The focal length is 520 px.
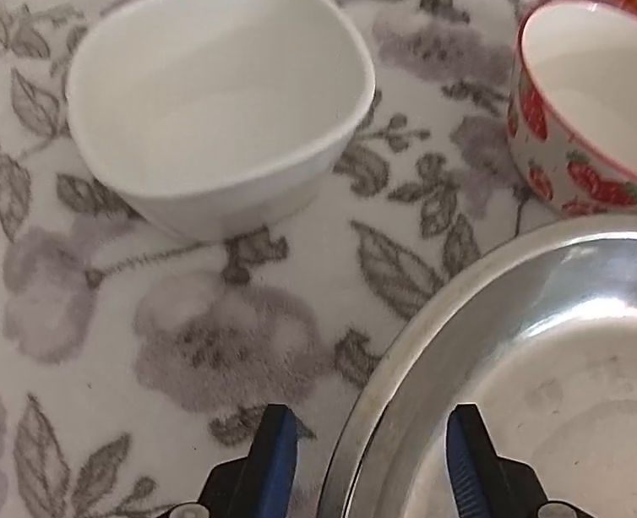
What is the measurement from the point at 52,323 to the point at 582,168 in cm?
22.5

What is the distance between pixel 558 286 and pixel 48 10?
340 mm

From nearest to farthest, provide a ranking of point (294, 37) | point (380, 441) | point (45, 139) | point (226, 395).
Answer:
point (380, 441) < point (226, 395) < point (294, 37) < point (45, 139)

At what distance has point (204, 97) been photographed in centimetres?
24.7

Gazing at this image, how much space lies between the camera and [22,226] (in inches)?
8.60

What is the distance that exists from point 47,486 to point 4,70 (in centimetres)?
23.7

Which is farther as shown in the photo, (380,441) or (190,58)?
(190,58)

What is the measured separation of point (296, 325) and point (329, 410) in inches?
1.40

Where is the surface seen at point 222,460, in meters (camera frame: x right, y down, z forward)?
(-0.036, 0.073, 0.179)

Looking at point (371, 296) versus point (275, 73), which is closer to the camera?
point (371, 296)

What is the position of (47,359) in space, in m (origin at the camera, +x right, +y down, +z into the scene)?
(-0.114, 0.040, 0.193)

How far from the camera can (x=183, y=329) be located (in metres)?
0.200

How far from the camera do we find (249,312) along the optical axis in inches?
8.04

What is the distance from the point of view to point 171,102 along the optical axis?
240mm

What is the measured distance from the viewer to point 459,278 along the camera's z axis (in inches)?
5.88

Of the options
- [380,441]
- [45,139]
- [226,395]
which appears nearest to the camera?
[380,441]

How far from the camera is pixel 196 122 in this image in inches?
9.53

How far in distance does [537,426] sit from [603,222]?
7.4cm

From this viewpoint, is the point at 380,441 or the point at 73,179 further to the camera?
the point at 73,179

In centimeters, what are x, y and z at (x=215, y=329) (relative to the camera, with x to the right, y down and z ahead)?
(-4.1, 2.7, 20.1)

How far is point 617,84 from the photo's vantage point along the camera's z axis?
0.772ft

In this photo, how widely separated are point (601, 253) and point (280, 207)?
0.399ft

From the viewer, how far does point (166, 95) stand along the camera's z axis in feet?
0.770
